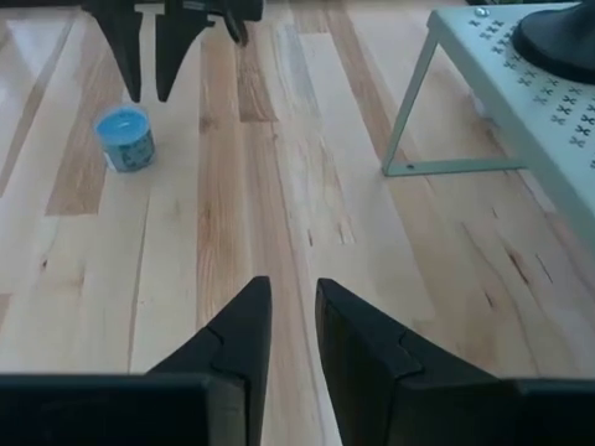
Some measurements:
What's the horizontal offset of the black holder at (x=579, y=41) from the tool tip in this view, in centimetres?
Maybe 16.2cm right.
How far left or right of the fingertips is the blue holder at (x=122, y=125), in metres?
Roughly 0.133m left.
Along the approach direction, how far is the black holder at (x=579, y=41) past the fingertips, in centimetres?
14.0cm more.
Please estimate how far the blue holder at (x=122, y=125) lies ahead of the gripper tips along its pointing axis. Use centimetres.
About 27.6cm along the axis.
